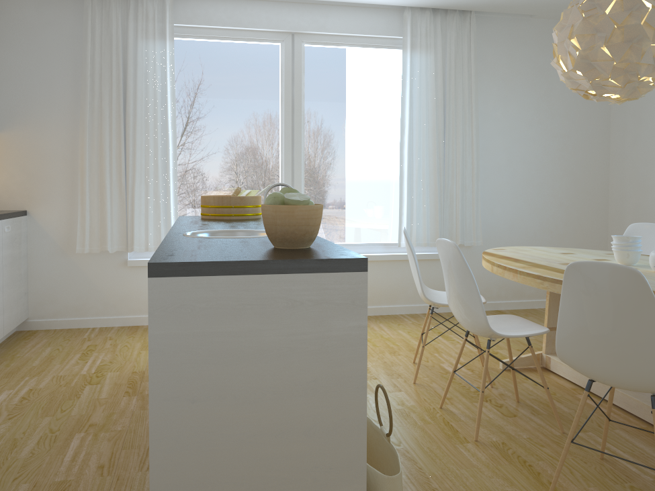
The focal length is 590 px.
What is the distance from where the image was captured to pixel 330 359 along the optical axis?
170 centimetres

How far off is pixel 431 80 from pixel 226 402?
4156mm

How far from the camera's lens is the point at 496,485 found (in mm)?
2363

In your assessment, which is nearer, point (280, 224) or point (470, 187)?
point (280, 224)

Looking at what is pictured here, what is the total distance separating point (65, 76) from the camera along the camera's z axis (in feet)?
15.1

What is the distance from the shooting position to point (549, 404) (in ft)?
10.6

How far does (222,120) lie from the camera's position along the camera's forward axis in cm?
498

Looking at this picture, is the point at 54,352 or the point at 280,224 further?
the point at 54,352

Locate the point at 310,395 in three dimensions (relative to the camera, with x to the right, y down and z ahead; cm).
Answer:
(-5, 42, 170)

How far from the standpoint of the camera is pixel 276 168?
16.8ft

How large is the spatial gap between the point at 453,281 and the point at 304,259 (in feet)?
4.51

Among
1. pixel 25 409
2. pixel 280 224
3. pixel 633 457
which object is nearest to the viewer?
pixel 280 224

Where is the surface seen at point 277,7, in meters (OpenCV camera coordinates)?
(-0.42, -2.00, 4.89)

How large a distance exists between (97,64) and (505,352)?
376 centimetres

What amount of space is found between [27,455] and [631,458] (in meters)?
2.57

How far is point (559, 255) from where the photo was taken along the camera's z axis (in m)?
3.68

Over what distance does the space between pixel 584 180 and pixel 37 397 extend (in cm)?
489

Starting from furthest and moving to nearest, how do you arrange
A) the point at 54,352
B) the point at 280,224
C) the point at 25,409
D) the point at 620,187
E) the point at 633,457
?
the point at 620,187, the point at 54,352, the point at 25,409, the point at 633,457, the point at 280,224

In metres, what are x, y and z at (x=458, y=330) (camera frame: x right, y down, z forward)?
(1.04, 0.68, 4.79)

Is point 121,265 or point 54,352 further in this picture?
point 121,265

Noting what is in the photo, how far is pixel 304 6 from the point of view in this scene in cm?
493

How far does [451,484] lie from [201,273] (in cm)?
140

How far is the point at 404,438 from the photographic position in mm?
2775
